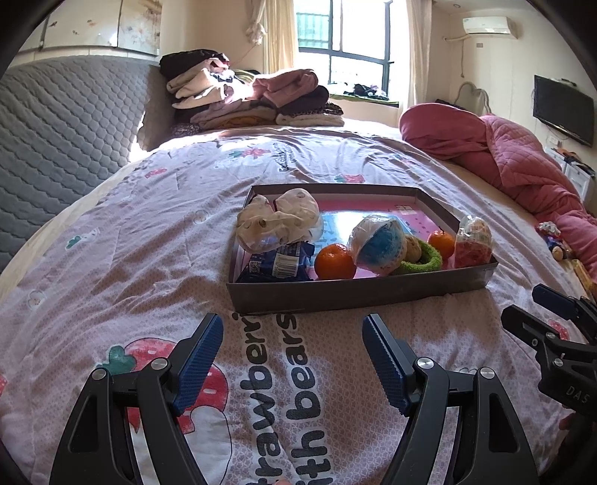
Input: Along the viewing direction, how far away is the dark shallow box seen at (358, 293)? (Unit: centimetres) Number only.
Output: 19.0
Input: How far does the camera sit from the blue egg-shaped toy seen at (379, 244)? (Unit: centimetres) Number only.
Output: 16.6
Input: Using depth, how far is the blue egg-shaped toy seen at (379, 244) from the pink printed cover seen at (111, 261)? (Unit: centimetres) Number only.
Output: 31.5
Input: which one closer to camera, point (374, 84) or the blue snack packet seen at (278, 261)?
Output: blue snack packet seen at (278, 261)
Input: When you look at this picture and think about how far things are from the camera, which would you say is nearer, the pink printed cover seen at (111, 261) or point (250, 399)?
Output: point (250, 399)
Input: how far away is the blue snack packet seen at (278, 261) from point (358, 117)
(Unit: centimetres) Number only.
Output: 298.0
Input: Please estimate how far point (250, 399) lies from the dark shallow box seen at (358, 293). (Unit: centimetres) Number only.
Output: 12.0
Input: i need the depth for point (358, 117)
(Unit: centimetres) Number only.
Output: 246.5
